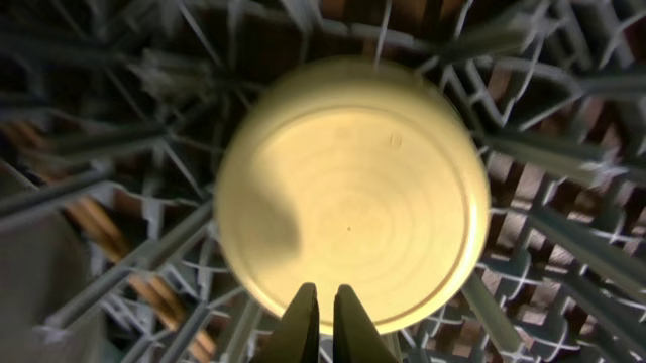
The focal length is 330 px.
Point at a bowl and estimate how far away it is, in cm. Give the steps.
Location: (352, 202)
Endpoints: (215, 198), (488, 193)
Size in pixels = sqrt((488 - 215)^2 + (198 - 193)^2) = 273 px
Actual size: about 9.3 cm
Distance = focal length * actual size / size in pixels = 330 * 9.3 / 273 = 11.2 cm
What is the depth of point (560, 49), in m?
0.162
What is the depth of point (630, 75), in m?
0.149
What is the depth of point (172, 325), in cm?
21.1
